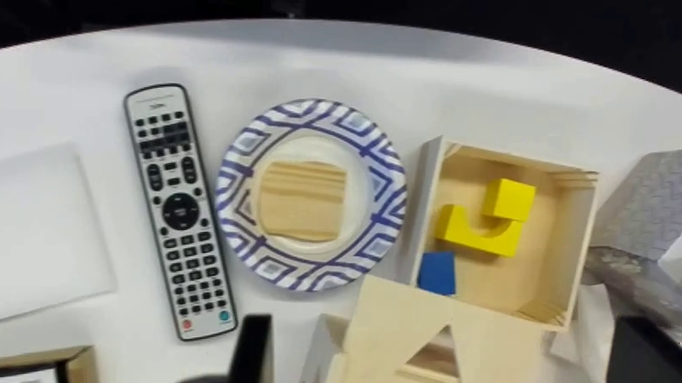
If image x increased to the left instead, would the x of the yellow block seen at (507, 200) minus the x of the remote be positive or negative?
Negative
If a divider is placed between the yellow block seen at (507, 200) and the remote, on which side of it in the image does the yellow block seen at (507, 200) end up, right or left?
Right
